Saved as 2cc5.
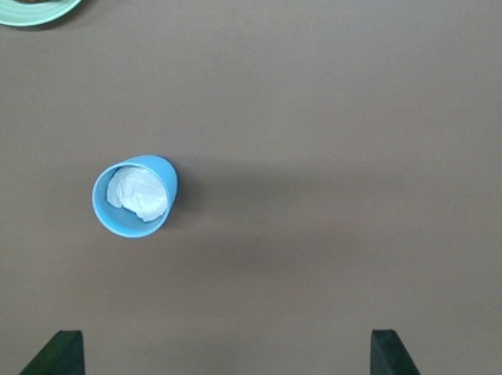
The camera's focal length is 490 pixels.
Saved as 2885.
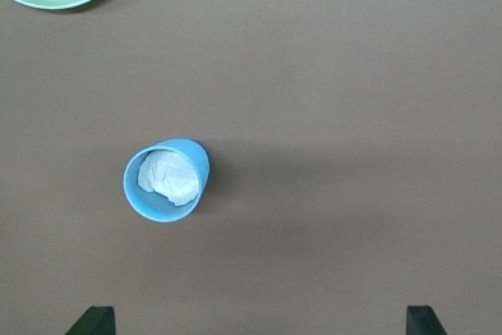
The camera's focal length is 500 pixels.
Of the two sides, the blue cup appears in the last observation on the left.
